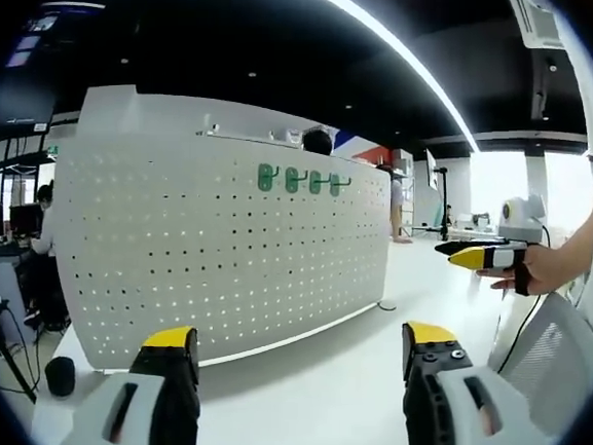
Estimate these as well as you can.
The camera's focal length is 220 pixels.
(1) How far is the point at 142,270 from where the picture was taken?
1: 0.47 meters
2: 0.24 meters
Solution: 2
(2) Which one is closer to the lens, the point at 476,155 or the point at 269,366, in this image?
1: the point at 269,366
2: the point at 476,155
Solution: 1
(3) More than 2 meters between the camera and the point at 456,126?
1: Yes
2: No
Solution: 1
